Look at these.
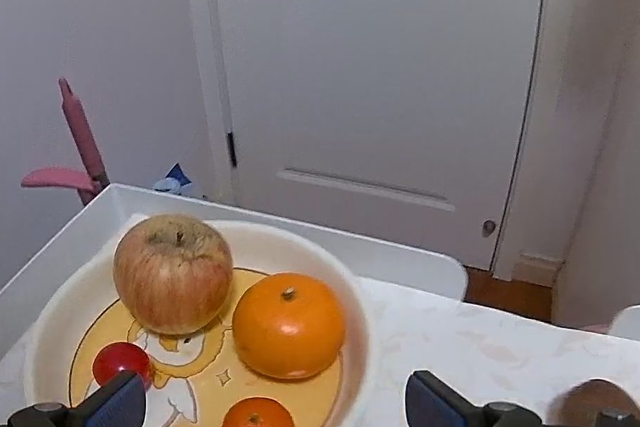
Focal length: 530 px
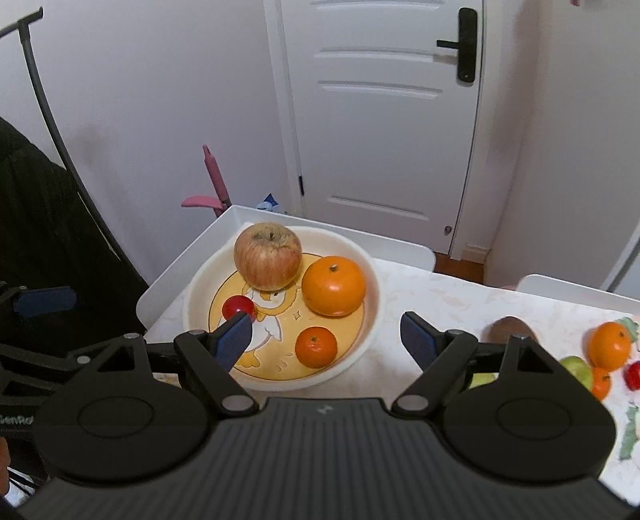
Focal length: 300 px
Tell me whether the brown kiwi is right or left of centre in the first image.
right

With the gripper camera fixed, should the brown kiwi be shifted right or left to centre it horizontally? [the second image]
left

